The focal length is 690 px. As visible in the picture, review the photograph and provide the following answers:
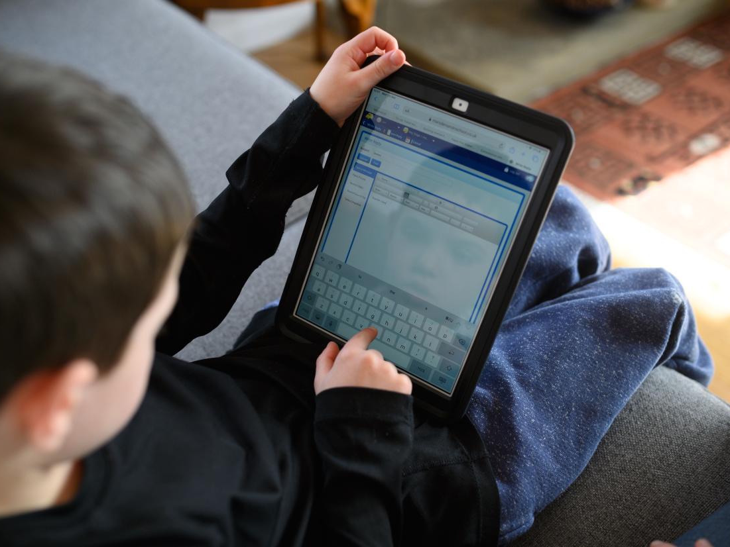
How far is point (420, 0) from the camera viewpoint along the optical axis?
6.95 feet

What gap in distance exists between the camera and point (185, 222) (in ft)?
1.45

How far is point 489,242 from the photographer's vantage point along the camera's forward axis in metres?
0.60

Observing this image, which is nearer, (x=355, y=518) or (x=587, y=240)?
(x=355, y=518)

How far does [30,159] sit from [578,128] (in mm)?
1644

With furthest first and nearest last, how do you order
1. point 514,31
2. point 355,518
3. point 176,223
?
point 514,31 > point 355,518 > point 176,223

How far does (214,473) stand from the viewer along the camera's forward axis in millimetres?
550

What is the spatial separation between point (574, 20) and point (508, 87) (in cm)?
46

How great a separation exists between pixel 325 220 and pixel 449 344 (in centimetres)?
17

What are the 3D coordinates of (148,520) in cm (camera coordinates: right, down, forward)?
(-15, 18, 49)

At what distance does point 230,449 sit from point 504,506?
9.9 inches

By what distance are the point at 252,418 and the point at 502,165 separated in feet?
1.01

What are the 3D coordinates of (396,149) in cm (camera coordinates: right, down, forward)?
(3, -11, 63)

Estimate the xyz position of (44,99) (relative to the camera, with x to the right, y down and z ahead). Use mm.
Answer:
(-173, -94, 374)

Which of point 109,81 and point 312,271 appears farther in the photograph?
point 109,81

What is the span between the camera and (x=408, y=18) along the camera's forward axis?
6.74 ft

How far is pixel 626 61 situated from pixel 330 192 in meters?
1.70

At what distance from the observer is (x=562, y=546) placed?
65 cm

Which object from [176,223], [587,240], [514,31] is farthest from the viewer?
[514,31]

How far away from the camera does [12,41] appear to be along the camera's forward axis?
1171mm

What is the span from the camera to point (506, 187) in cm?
59

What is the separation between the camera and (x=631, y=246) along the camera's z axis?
1.50 m

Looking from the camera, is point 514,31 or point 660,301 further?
point 514,31
